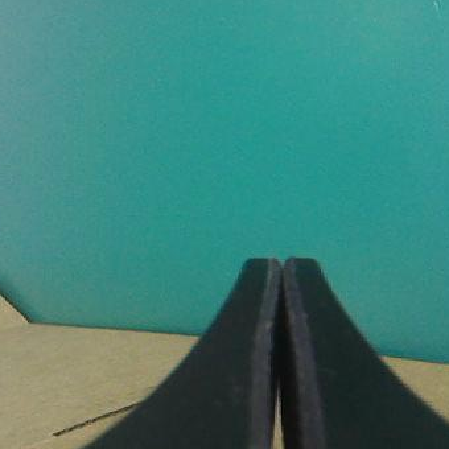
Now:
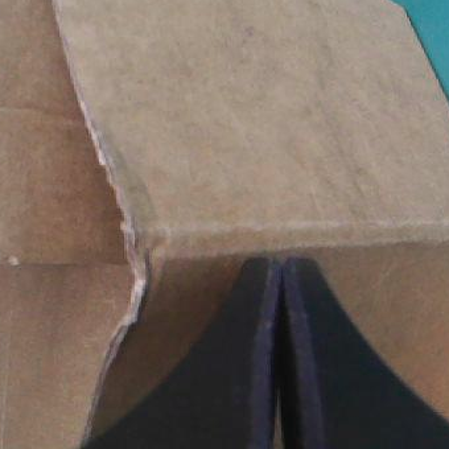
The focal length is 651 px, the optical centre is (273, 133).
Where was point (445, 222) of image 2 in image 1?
out of view
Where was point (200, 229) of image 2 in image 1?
out of view
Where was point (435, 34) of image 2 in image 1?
hidden
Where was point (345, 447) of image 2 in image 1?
on the gripper
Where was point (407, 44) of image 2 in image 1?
hidden
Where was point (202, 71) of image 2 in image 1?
out of view
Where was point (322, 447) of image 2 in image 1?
on the gripper
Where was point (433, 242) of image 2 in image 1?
out of view
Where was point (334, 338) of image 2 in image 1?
on the gripper
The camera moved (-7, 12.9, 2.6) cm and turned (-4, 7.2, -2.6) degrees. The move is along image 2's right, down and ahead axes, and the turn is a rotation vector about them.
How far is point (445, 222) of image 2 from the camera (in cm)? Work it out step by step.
In image 1: out of view, so can't triangulate
Depth ~ 19.0 cm
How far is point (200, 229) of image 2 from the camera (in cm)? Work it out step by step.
In image 1: out of view, so can't triangulate
Depth ~ 11.1 cm
